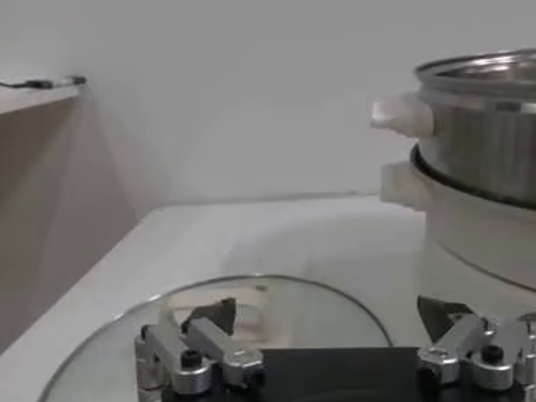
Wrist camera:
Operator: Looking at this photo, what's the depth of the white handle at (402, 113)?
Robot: 33.4 cm
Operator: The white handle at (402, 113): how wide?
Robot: 4.5 cm
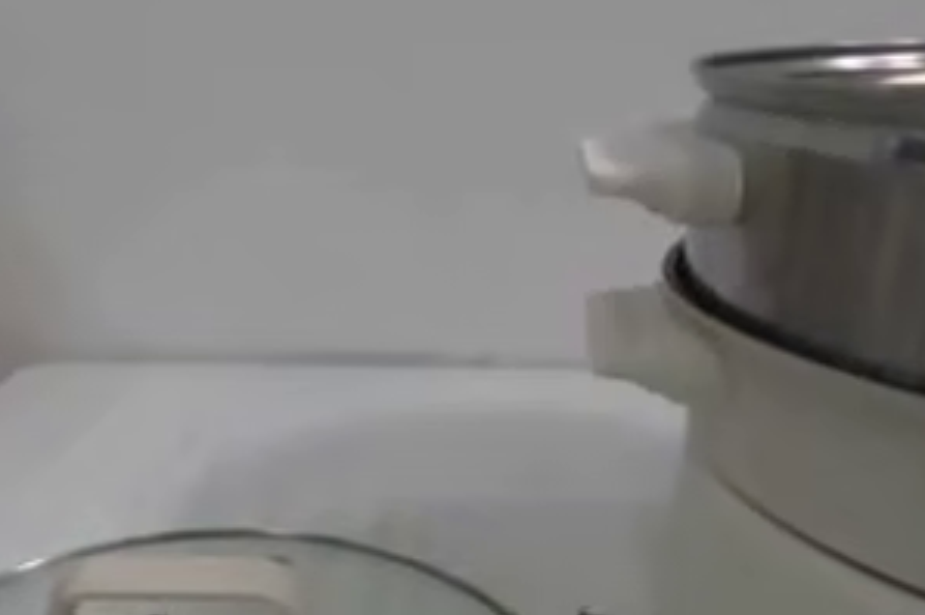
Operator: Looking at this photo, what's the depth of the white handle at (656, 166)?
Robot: 31.2 cm
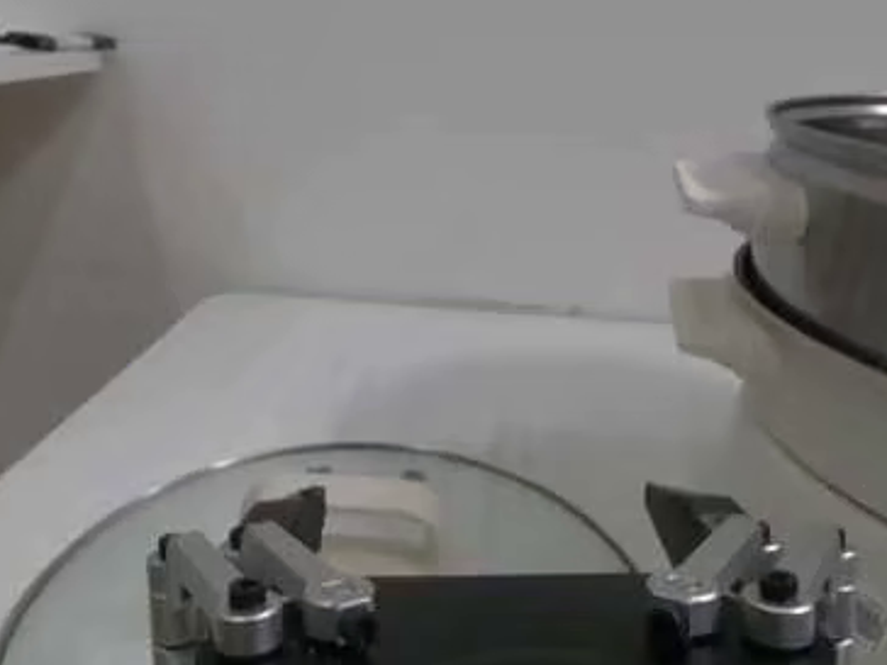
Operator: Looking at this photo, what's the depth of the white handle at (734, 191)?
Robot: 31.5 cm
